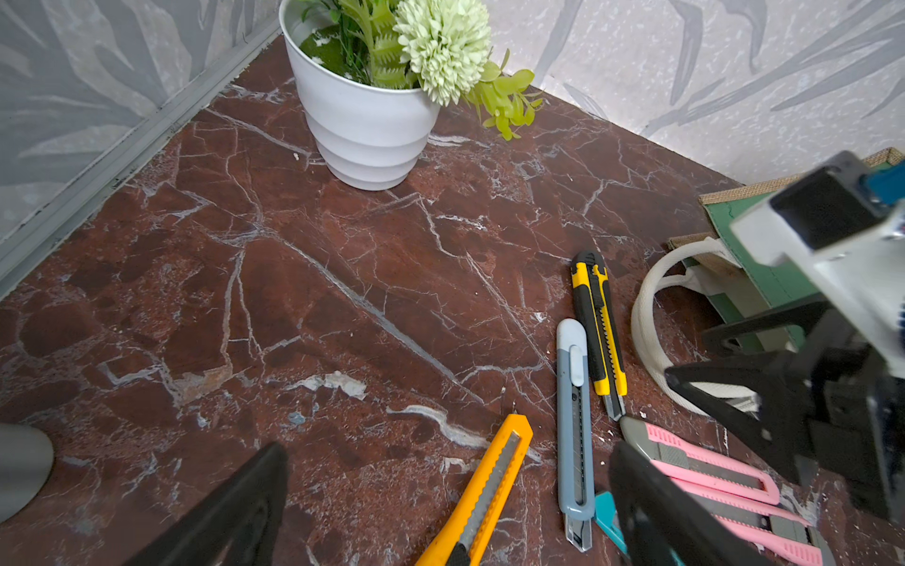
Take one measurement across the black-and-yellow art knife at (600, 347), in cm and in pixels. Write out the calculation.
Real span ≈ 15.2 cm
Endpoints: (585, 251), (611, 418)
Apparent span = √((611 − 585)² + (418 − 251)²) = 169 px
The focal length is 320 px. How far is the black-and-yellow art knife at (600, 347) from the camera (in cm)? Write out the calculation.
Depth = focal length × real span ÷ apparent span = 320 × 15.2 ÷ 169 = 28.8 cm
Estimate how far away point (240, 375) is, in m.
0.22
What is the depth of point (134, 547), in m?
0.17
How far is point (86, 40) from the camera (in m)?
0.27
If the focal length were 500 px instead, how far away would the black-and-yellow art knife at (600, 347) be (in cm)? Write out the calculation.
Depth = focal length × real span ÷ apparent span = 500 × 15.2 ÷ 169 = 45.0 cm
